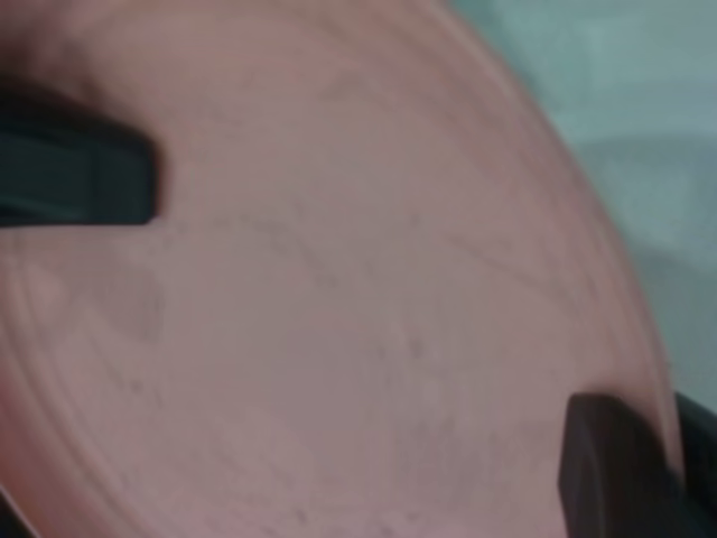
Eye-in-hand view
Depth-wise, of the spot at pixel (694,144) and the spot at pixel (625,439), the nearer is the spot at pixel (625,439).
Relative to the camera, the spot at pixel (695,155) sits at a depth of 9.0 in.
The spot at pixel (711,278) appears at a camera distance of 8.6 in.
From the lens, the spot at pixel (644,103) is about 9.6 in away.
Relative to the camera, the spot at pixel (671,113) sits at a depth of 9.3 in.
